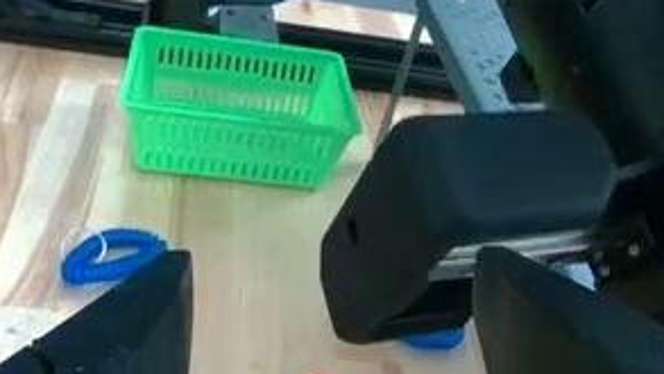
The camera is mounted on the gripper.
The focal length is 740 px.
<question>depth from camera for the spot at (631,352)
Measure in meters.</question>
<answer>About 0.075 m.</answer>
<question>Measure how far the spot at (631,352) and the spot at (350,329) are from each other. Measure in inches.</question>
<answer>About 3.3 in.</answer>
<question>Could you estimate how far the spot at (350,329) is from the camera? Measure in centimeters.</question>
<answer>About 15.4 cm.</answer>
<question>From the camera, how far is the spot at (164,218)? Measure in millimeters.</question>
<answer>About 445 mm.</answer>
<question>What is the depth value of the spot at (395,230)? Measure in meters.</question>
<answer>About 0.130 m.</answer>
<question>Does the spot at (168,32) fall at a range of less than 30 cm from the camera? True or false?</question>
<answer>False.</answer>
